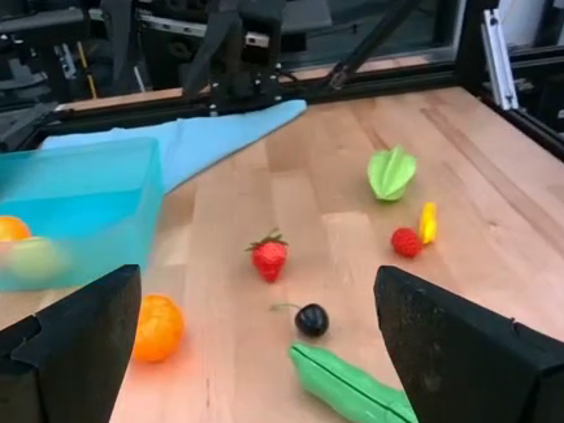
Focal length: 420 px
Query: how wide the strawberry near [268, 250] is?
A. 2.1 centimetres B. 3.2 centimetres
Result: B
